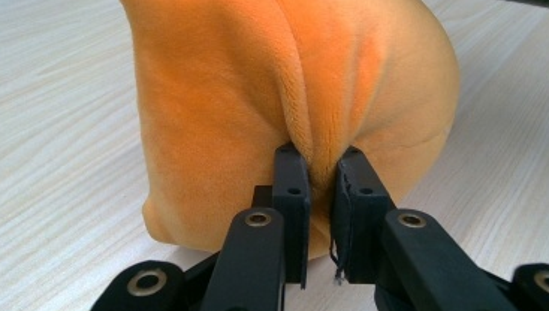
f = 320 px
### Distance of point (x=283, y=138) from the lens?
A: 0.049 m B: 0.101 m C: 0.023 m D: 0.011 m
B

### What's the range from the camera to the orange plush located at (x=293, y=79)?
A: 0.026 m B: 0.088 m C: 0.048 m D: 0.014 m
B

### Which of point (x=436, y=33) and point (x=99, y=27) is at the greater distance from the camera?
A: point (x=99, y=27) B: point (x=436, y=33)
A

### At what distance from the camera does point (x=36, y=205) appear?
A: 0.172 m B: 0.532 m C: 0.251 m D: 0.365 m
A

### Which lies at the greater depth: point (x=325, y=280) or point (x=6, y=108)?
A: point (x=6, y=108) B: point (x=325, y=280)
A

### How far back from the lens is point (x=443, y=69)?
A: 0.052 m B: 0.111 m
B

